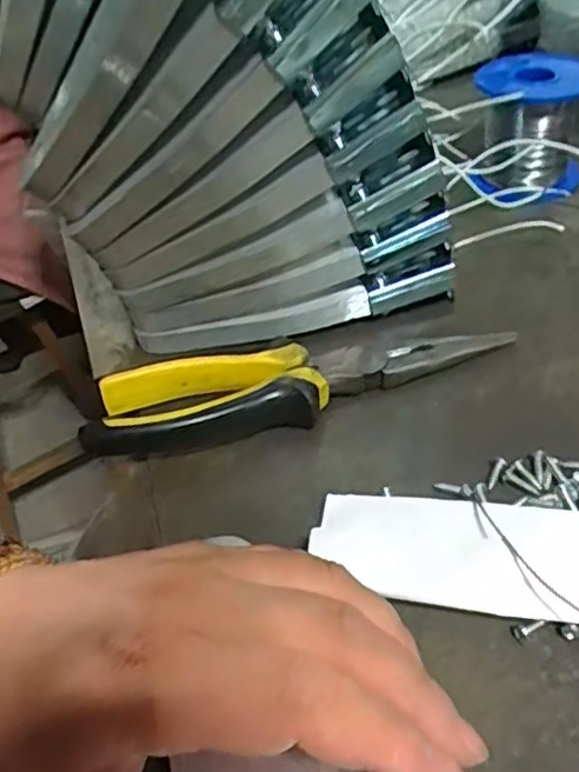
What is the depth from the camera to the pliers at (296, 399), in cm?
31.7
